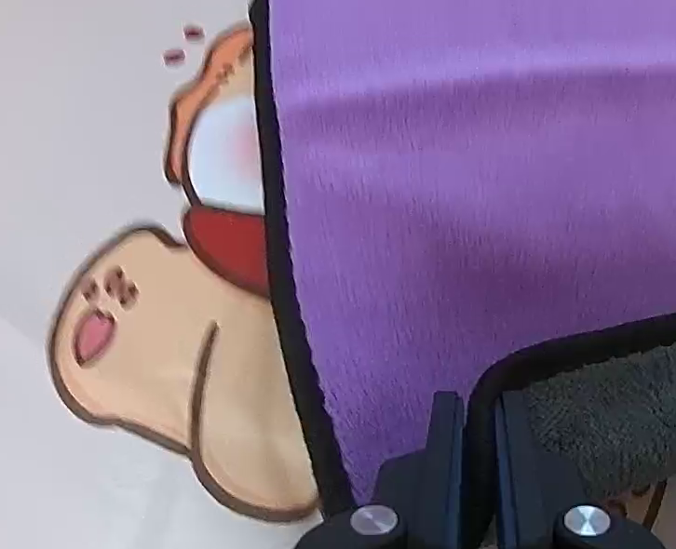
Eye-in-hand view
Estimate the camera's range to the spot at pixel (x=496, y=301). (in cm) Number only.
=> 17.5
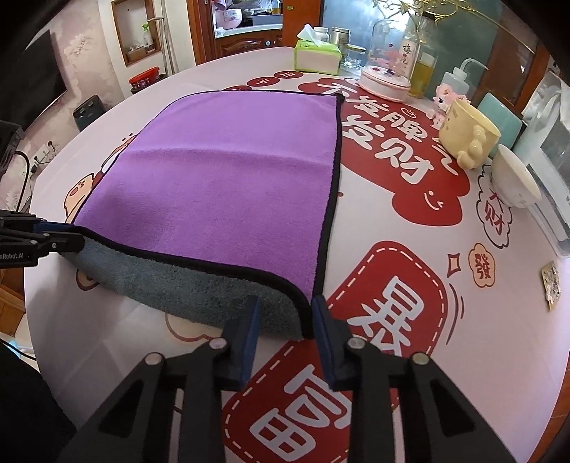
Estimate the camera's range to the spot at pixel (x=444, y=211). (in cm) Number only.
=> 19.3
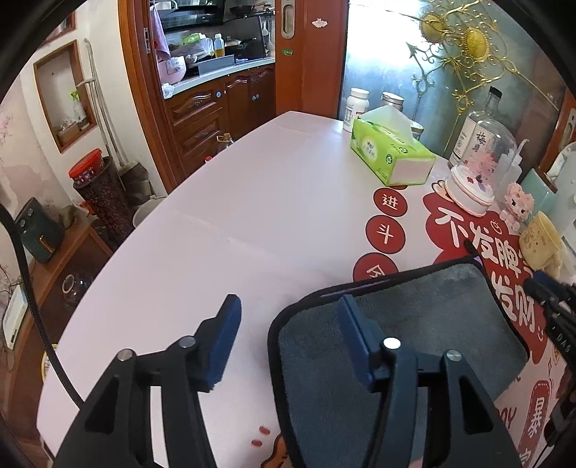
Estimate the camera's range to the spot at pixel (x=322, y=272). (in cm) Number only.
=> 23.0
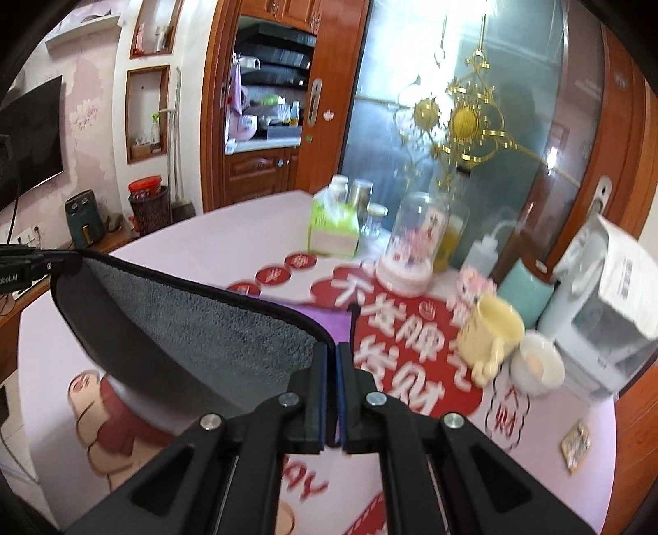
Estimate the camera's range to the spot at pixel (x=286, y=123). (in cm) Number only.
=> 148.0
